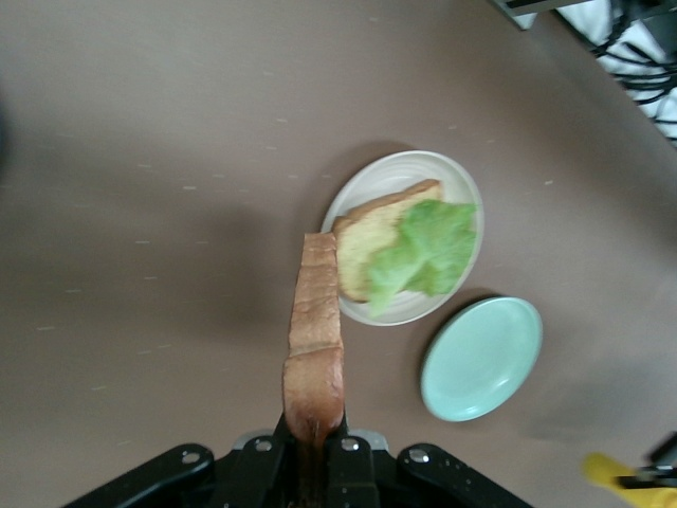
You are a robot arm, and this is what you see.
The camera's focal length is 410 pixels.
Prompt: Based on this photo, what's the distance between the surface at (278, 29) and the surface at (127, 72)?
Response: 12.8 cm

Prompt: For this photo, is the surface at (597, 403) or the surface at (7, 140) closer to the camera?
Response: The surface at (7, 140)

Prompt: Quick one: depth of the surface at (278, 29)?
Response: 34.8 cm

Prompt: Quick one: depth of the surface at (127, 72)?
Response: 31.7 cm

